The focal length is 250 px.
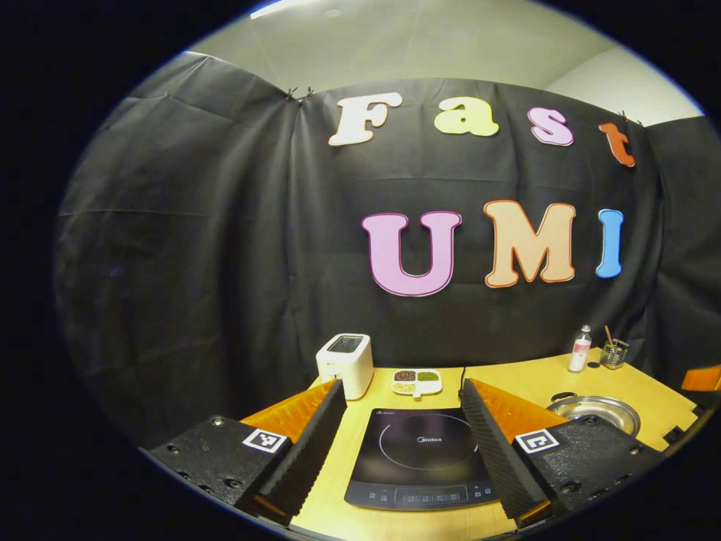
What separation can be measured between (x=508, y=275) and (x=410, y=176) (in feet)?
1.508

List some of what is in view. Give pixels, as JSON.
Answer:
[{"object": "pot", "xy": [593, 409]}, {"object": "flat black induction cooktop", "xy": [420, 459]}]

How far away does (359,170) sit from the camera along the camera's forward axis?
2.348 feet

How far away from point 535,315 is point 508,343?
0.142 metres

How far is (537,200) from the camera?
0.576 metres

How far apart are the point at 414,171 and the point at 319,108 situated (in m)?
0.514

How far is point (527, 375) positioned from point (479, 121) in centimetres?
99.2

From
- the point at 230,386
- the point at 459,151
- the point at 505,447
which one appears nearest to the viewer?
the point at 505,447

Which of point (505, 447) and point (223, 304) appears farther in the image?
point (223, 304)

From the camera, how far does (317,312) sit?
784 millimetres

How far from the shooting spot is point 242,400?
557 mm

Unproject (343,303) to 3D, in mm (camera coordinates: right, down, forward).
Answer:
(-57, 119, 772)

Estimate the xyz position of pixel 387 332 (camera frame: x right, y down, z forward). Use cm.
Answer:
(8.5, 22.9, 75.3)

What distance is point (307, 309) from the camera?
2.581 feet

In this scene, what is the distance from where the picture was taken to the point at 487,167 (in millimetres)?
615

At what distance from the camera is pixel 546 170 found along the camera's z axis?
549 millimetres

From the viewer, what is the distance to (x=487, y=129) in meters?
0.596

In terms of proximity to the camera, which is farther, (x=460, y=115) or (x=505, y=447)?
(x=460, y=115)
